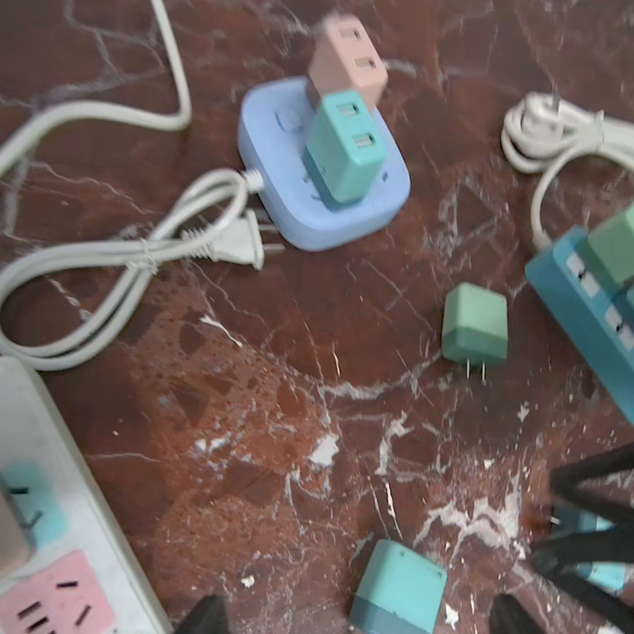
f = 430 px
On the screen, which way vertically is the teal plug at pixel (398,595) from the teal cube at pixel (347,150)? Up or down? down
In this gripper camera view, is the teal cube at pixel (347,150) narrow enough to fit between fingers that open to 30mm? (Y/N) N
